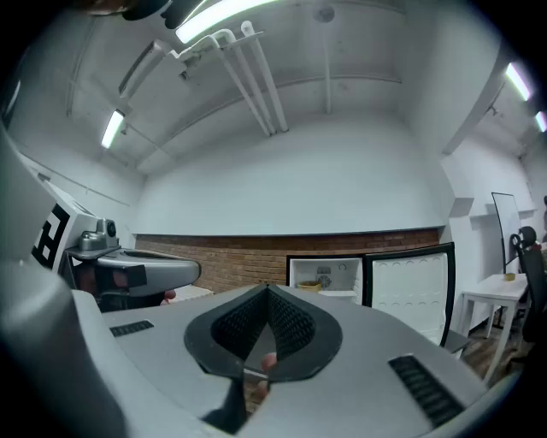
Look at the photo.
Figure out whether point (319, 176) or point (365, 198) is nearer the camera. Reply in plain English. That's point (365, 198).
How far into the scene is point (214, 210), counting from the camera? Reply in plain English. That's 5.1 ft.
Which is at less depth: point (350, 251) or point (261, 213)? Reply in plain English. Should be point (350, 251).
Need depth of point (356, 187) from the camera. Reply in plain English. Around 3.6 ft.
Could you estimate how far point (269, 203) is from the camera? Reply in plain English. Looks like 4.4 ft.
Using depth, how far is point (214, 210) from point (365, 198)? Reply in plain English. Close to 5.6 ft.
